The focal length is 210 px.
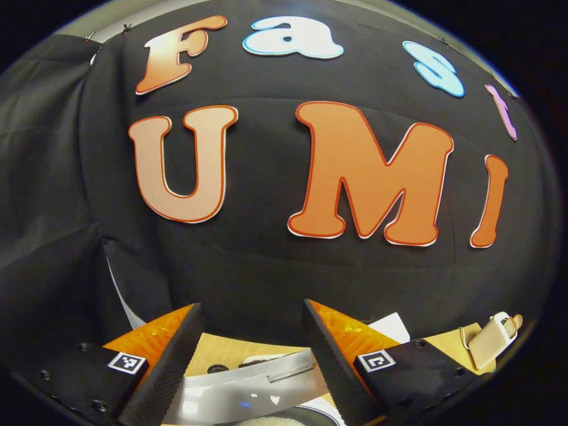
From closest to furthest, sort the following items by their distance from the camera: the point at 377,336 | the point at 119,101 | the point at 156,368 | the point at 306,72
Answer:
1. the point at 156,368
2. the point at 377,336
3. the point at 306,72
4. the point at 119,101

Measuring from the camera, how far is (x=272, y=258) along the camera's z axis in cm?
47.2

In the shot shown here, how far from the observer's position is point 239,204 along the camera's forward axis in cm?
44.8

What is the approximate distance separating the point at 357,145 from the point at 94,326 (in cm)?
101.7

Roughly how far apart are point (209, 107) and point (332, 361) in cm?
50.5

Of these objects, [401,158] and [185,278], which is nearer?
[401,158]

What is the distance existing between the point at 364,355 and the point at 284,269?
0.418 m

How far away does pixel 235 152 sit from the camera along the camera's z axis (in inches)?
16.37

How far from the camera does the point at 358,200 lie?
1.364ft

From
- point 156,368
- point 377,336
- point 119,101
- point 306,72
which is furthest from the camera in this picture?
point 119,101

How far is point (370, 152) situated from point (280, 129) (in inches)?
7.45

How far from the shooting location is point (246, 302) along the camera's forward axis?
523mm

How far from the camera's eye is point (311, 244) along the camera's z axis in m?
0.454

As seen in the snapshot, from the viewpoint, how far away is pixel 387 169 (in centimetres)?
39.3

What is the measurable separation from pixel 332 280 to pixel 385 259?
5.50 inches

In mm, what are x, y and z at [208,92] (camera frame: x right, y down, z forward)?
(-157, -321, 382)

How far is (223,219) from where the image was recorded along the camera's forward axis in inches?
18.24

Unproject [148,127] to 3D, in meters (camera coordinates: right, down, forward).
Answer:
(-0.340, -0.264, 0.417)

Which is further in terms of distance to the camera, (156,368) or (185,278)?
(185,278)

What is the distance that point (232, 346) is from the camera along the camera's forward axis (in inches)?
18.96

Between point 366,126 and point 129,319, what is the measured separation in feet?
3.673

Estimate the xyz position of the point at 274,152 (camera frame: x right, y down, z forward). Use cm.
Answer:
(-1.7, -13.9, 40.9)

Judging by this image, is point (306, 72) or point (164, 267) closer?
point (306, 72)
